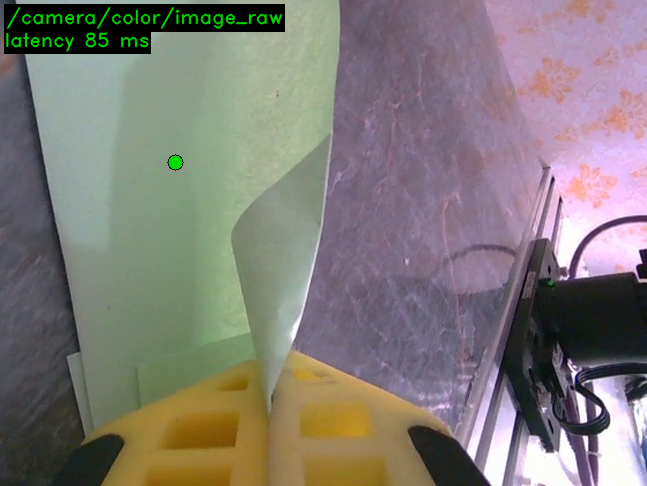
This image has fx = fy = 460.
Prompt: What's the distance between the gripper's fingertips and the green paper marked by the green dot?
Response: 2.3 in

